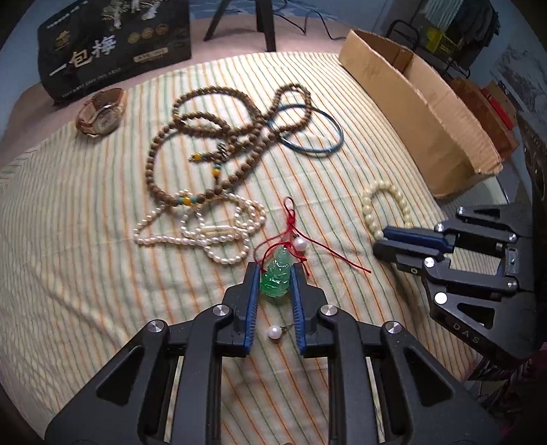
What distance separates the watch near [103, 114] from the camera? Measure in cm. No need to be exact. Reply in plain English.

The distance from the camera to the watch near [103, 114] is 13cm.

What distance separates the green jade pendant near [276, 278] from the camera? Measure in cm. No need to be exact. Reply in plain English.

The distance from the camera to the green jade pendant near [276, 278] is 12cm.

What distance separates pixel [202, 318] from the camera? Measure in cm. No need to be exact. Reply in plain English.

The distance from the camera to pixel [202, 318] is 7cm.

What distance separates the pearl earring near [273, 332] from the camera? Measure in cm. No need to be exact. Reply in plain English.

The distance from the camera to the pearl earring near [273, 332] is 11cm.

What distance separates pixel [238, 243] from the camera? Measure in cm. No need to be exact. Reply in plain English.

The distance from the camera to pixel [238, 243] is 13cm.

